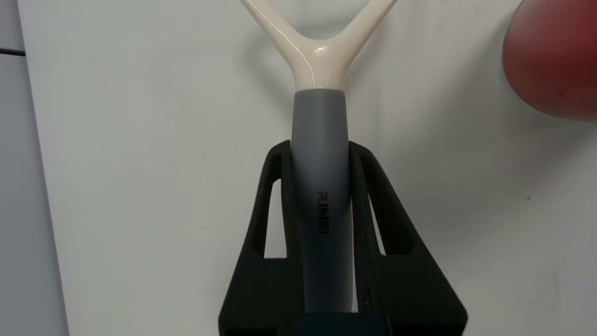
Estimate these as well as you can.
> How far is the peeler at <320, 133> from where the picture was taken, in inches?
Around 4.3 inches.
> Looking at this photo, what's the depth of the surface at <31, 20>, in inches?
Around 9.7 inches.
> Estimate, in the real 3D scene, the distance from the surface at <49, 292> to the peeler at <320, 133>. Measure in inches.
Around 12.0 inches.
